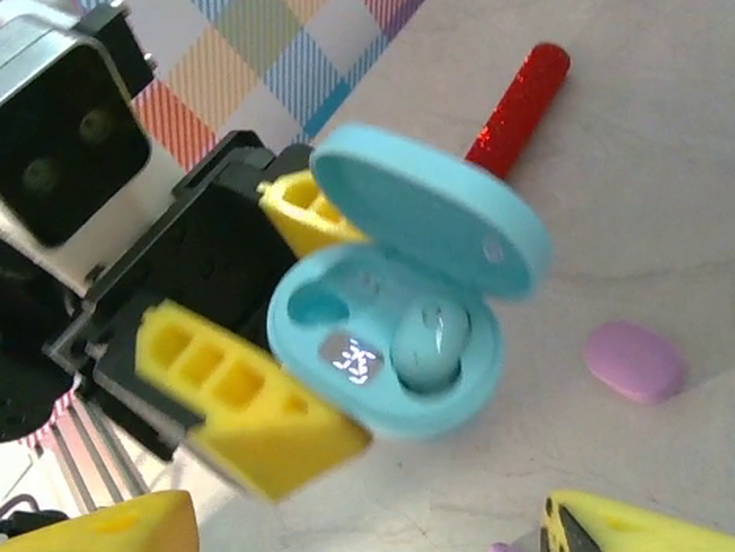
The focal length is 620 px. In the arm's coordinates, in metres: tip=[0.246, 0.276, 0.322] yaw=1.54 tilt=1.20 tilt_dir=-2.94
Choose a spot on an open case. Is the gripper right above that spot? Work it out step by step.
Open case: pixel (398, 335)
Where the gripper would land: below the image
Error right in the image ≈ -0.003 m
Error up in the image ≈ 0.048 m
Image right, in the arm's axes = (cos(yaw), sin(yaw)) = (cos(1.54), sin(1.54)) = (0.031, 1.000)
Image up, in the arm's axes = (-sin(yaw), cos(yaw)) = (-1.000, 0.031)
Move = error right × image right + error up × image up = -0.003 × (0.031, 1.000) + 0.048 × (-1.000, 0.031) = (-0.048, -0.002) m
Goal = tip + move = (0.246, 0.276) + (-0.048, -0.002) = (0.198, 0.274) m
Length of the move = √((-0.048)² + (-0.002)²) = 0.048 m
Lined up (within 0.02 m)? 0.048 ≥ 0.02, so no
